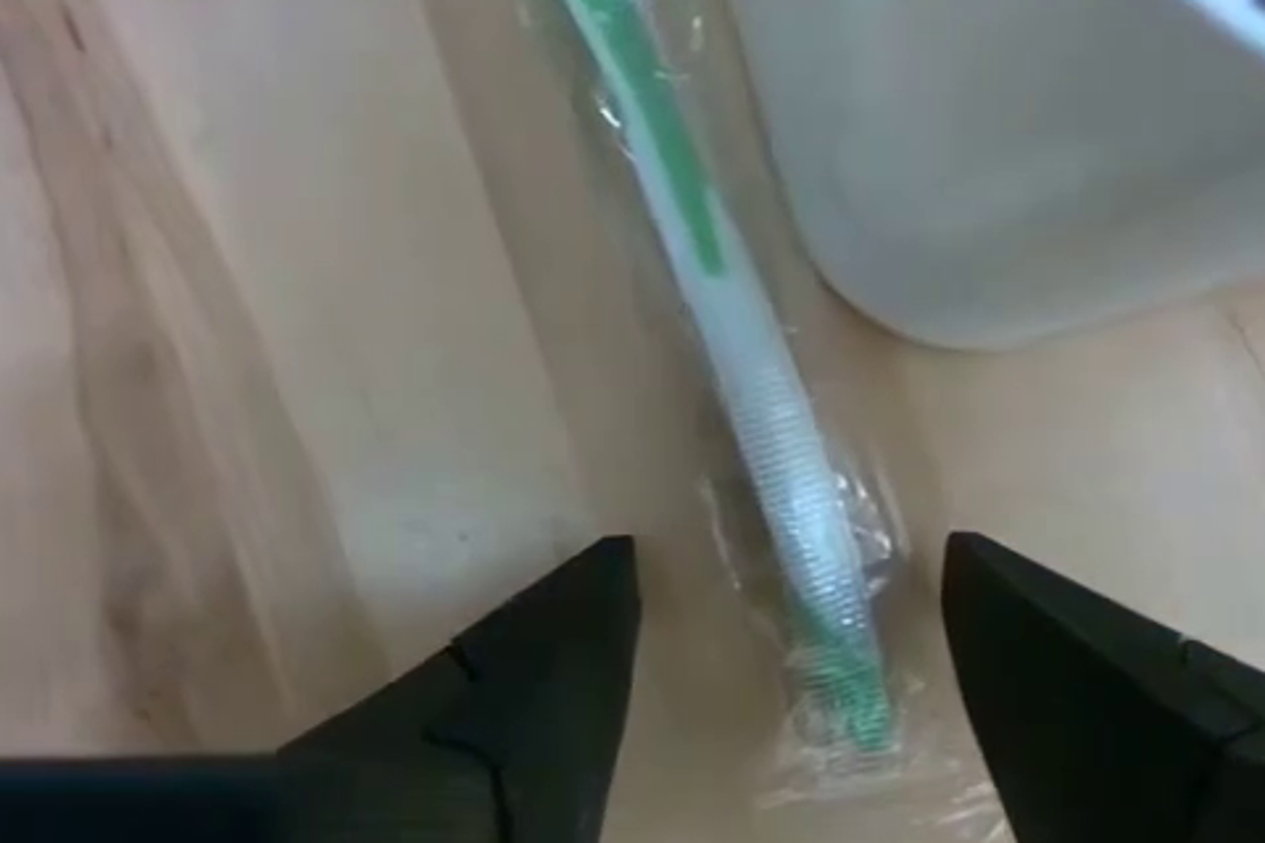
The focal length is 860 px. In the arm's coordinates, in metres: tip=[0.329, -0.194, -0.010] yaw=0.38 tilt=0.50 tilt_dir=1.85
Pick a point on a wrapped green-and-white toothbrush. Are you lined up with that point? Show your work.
Wrapped green-and-white toothbrush: pixel (757, 414)
Going straight down, the gripper lands at: (808, 579)
Offset right in the picture ≈ -0.007 m
Offset up in the picture ≈ 0.019 m
Picture right, in the arm's axes = (cos(yaw), sin(yaw)) = (cos(0.38), sin(0.38)) = (0.929, 0.371)
Picture up, in the arm's axes = (-sin(yaw), cos(yaw)) = (-0.371, 0.929)
Move = offset right × picture right + offset up × picture up = -0.007 × (0.929, 0.371) + 0.019 × (-0.371, 0.929) = (-0.014, 0.015) m
Goal = tip + move = (0.329, -0.194) + (-0.014, 0.015) = (0.315, -0.179) m
Length of the move = √((-0.014)² + 0.015²) = 0.021 m
Lined up (within 0.02 m)? 0.021 ≥ 0.02, so no
